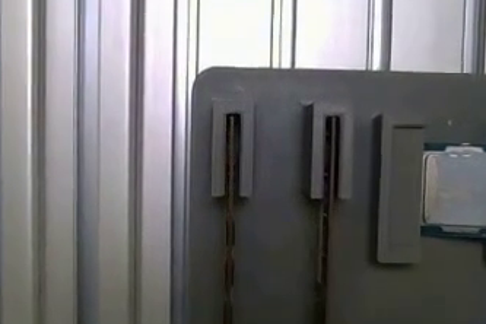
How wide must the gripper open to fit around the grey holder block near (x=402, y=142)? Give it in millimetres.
17 mm
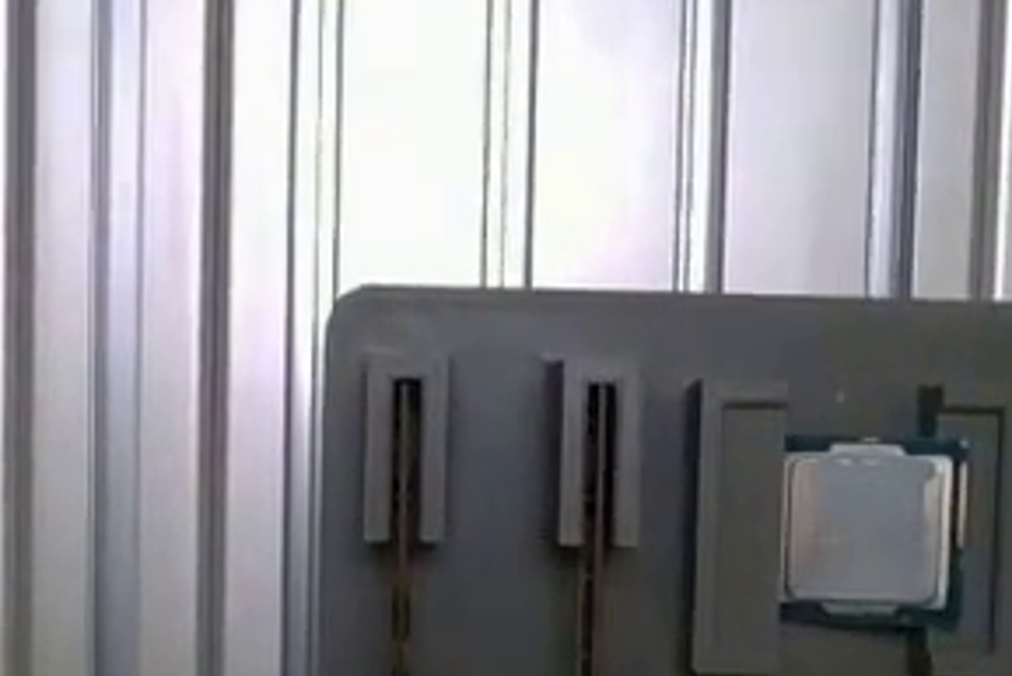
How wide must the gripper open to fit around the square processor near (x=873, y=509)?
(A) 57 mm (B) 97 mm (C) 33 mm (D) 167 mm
C
